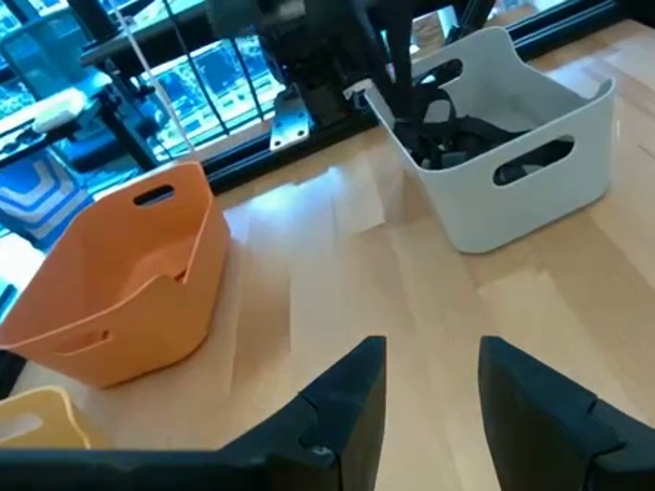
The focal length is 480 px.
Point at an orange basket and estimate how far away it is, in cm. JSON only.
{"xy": [108, 318], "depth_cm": 32.8}
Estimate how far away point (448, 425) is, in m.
0.265
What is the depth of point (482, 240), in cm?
34.2
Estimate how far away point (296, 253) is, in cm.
43.6
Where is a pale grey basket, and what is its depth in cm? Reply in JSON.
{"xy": [488, 213], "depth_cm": 32.7}
